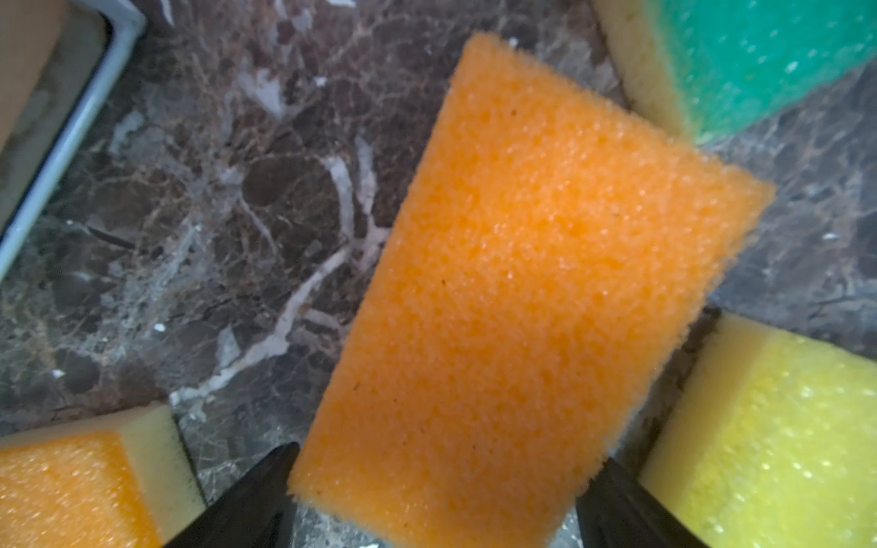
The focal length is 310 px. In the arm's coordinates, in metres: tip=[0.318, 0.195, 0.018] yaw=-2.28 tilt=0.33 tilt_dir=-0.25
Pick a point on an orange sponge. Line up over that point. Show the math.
Orange sponge: at (522, 284)
Going straight down, the gripper lands at: (431, 459)
Gap right in the image ~ 0.023 m
Gap up in the image ~ 0.054 m
Image right, in the arm's axes = (cos(yaw), sin(yaw)) = (cos(-2.28), sin(-2.28)) = (-0.651, -0.759)
Image up, in the arm's axes = (-sin(yaw), cos(yaw)) = (0.759, -0.651)
Move = gap right * image right + gap up * image up = 0.023 * (-0.651, -0.759) + 0.054 * (0.759, -0.651) = (0.026, -0.053) m
Goal = tip + move = (0.318, 0.195) + (0.026, -0.053) = (0.344, 0.142) m
Distance to move = sqrt(0.026**2 + (-0.053)**2) = 0.059 m
Already lined up (within 0.02 m)? 0.059 >= 0.02, so no
